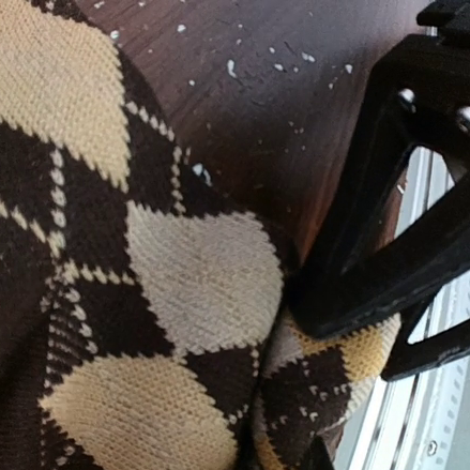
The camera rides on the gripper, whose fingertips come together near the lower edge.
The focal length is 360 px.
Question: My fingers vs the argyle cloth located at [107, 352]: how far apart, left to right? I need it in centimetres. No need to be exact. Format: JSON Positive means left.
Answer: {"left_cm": 3}

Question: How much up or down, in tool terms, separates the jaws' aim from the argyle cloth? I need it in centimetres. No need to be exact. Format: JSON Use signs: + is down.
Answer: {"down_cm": -5}

